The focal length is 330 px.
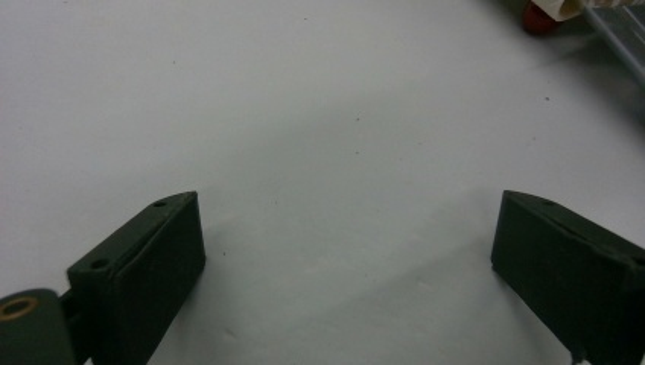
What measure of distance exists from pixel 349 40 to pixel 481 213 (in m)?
0.094

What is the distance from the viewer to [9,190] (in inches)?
4.36

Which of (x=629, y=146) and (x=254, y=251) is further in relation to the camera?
(x=629, y=146)

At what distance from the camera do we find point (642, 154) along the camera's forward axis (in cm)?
12.5

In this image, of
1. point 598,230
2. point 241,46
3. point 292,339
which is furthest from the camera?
point 241,46

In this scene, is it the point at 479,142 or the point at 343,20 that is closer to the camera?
the point at 479,142

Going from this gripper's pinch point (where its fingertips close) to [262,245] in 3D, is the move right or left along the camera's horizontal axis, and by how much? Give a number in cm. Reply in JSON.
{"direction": "left", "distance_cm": 2.9}

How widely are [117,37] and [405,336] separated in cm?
16.7

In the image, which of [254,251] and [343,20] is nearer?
[254,251]

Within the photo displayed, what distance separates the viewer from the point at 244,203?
4.36 inches

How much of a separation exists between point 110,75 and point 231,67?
0.050 m

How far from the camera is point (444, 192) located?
114mm

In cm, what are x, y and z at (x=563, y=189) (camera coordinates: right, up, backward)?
(8.5, -0.2, -11.6)

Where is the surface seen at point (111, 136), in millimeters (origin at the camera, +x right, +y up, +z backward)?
(-78, 17, -121)

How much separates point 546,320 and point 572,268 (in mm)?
14

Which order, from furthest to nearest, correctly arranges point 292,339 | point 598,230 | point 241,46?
point 241,46
point 292,339
point 598,230

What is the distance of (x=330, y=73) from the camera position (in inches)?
5.49

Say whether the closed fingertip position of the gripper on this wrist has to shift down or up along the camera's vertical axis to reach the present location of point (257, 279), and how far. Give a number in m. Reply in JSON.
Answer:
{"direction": "down", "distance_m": 0.022}

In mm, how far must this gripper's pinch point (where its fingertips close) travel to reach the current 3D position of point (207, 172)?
51

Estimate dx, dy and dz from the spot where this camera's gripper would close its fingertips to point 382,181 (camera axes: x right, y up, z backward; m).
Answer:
(0.011, 0.008, -0.002)

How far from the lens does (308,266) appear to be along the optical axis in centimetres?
10.1

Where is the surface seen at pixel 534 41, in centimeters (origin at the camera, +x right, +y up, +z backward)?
(9.9, 6.6, -15.3)

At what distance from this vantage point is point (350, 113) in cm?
12.9

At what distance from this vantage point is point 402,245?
10.5 cm

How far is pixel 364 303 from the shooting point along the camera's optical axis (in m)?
0.097

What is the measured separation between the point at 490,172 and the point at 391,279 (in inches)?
2.16

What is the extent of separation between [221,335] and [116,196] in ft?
0.194
